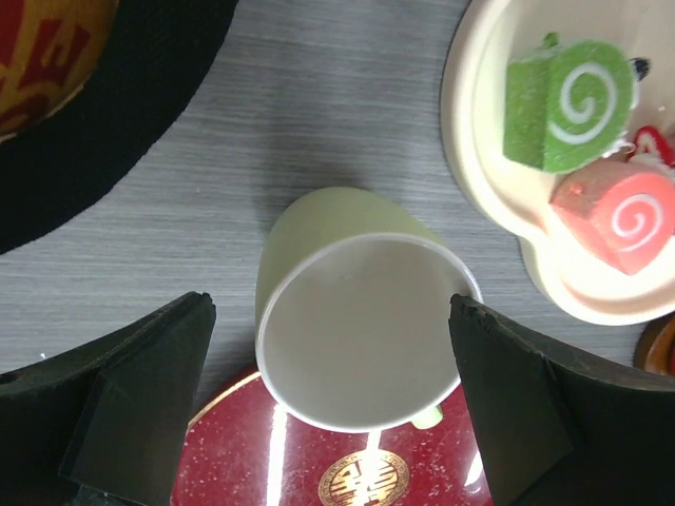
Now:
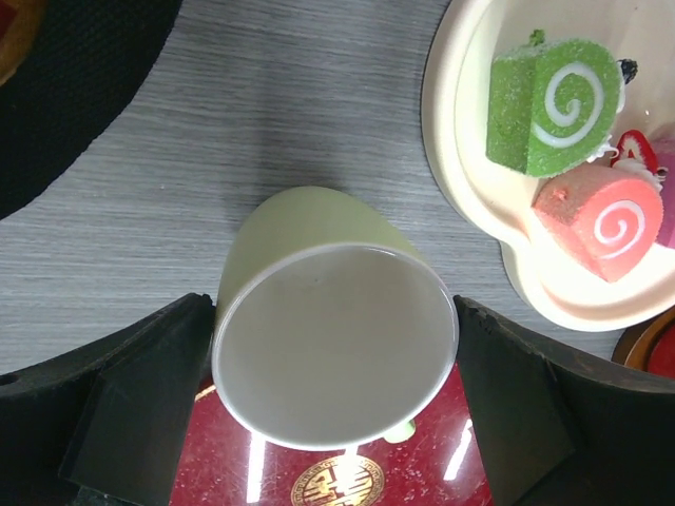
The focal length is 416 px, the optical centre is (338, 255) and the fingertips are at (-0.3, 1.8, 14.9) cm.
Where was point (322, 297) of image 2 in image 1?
[351, 289]
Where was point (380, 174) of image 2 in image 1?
[402, 174]
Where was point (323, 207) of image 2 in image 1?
[350, 204]
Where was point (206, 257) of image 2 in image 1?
[237, 257]
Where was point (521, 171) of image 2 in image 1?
[538, 167]
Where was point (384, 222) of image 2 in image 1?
[408, 218]
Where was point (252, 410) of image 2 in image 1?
[293, 394]
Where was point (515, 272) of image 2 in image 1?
[534, 267]
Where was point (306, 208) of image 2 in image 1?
[334, 206]
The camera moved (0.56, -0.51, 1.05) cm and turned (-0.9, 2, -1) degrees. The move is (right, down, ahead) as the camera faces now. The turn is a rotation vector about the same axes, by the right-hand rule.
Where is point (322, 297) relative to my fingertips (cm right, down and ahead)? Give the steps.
Match in image 1: (351, 289)
Lens distortion: small
With the camera's turn undone = (351, 289) rotated by (0.9, -2, 1) degrees = (336, 283)
Parallax in x = 336 - 322 = 14 px
Pixels from centre = 336 - 338 = -2 px
Depth = (focal length × move right - pixels from centre × move ahead) / parallax = (416 × 0.56 - (-2) × 1.05) / 14 = (232.96 - (-2.1)) / 14 = 235.06 / 14 = 16.8 cm
Right of the camera = (x - centre x) × depth / focal length = (322 - 338) × 16.8 / 416 = -0.6 cm
Down from the camera = (y - centre y) × depth / focal length = (297 - 255) × 16.8 / 416 = 1.7 cm
From the fingertips = (right, down, depth) - fingertips = (-0.6, 1.7, 16.8) - (-0.3, 1.8, 14.9) = (-0.3, -0.1, 1.9) cm
Between the fingers? maybe
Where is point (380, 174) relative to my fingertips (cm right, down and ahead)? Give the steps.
Match in image 1: (402, 174)
Lens distortion: small
With the camera's turn undone = (402, 174) rotated by (0.9, -2, 1) degrees = (389, 169)
Parallax in x = 389 - 380 = 9 px, too small to triangulate
Estimated depth ≈ 21.7 cm
Right of the camera = (x - centre x) × depth / focal length = (380 - 338) × 21.7 / 416 = 2.2 cm
Down from the camera = (y - centre y) × depth / focal length = (174 - 255) × 21.7 / 416 = -4.2 cm
From the fingertips = (right, down, depth) - fingertips = (2.2, -4.2, 21.7) - (-0.3, 1.8, 14.9) = (2.5, -6.0, 6.8) cm
Between the fingers? no
